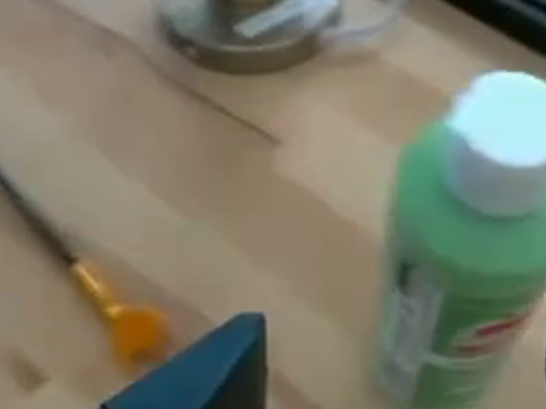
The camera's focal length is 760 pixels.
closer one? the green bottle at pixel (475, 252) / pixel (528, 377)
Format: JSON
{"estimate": "green bottle at pixel (475, 252)"}
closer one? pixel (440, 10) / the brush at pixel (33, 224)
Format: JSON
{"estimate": "brush at pixel (33, 224)"}
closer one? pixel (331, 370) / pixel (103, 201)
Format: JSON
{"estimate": "pixel (331, 370)"}
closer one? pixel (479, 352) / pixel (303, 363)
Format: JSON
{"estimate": "pixel (479, 352)"}
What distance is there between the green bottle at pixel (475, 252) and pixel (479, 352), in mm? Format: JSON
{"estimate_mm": 54}
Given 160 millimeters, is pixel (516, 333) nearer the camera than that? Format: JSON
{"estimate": false}
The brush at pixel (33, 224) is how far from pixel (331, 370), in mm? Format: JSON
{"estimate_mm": 147}
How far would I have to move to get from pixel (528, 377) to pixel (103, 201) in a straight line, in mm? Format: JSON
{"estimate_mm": 200}
